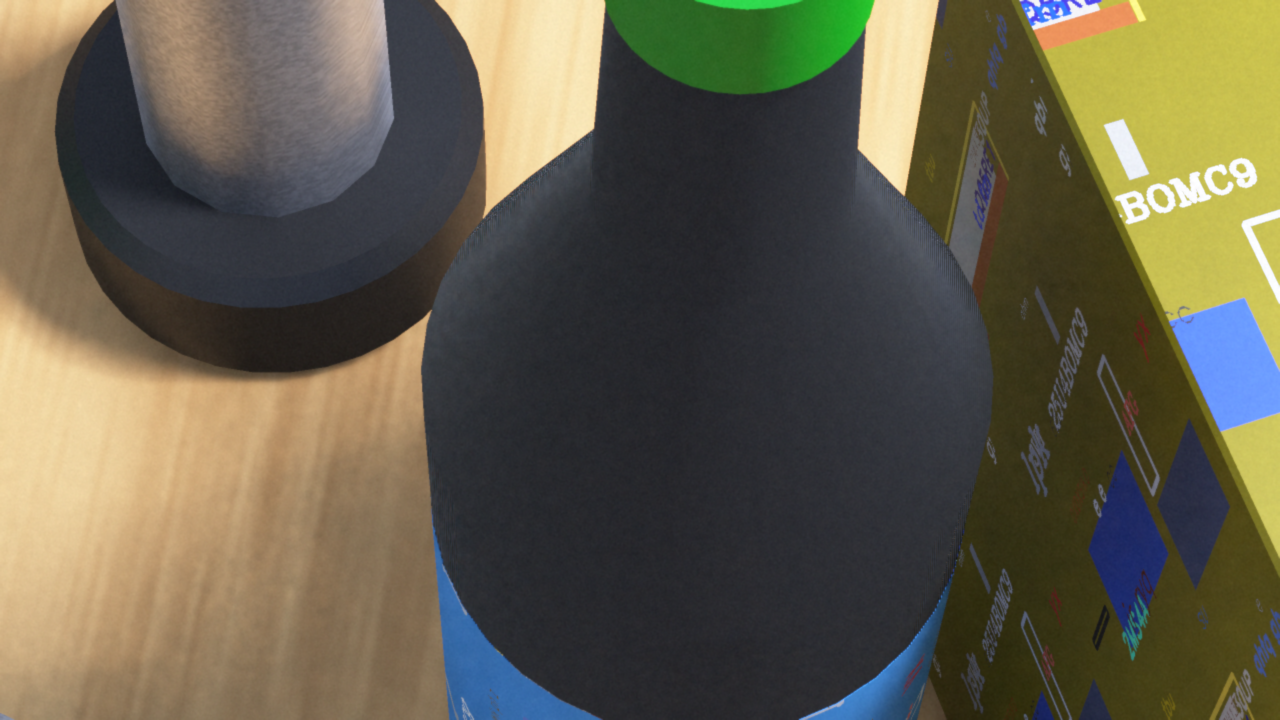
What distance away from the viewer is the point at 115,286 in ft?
2.191

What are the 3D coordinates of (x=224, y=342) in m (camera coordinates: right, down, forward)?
(-0.077, -0.003, 0.664)

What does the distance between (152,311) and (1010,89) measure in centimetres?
22.6

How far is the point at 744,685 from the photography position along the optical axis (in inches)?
18.56

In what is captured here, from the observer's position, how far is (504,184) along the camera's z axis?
2.285ft

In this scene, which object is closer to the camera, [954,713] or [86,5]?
[954,713]

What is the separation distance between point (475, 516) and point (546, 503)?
0.015 metres

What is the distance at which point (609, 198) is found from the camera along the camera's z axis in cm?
41.3

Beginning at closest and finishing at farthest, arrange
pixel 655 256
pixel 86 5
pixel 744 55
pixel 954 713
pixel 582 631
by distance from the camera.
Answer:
pixel 744 55
pixel 655 256
pixel 582 631
pixel 954 713
pixel 86 5

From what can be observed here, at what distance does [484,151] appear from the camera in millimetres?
677

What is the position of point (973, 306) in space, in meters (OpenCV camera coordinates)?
(0.044, -0.007, 0.473)

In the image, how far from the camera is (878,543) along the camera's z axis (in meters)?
0.454

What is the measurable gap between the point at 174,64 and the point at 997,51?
176 millimetres

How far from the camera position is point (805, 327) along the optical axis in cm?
42.5

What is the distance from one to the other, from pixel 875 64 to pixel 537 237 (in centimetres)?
28.1

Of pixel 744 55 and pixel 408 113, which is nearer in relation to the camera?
pixel 744 55

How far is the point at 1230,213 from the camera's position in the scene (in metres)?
0.464

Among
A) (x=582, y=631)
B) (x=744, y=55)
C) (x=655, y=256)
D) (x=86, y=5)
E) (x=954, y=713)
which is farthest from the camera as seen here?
(x=86, y=5)

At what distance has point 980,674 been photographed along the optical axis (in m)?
0.612

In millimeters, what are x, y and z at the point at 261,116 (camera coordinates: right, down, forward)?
(-66, -42, 620)

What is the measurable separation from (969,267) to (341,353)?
170 millimetres

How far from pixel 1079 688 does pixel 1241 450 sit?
0.110 metres

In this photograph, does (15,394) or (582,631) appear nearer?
(582,631)
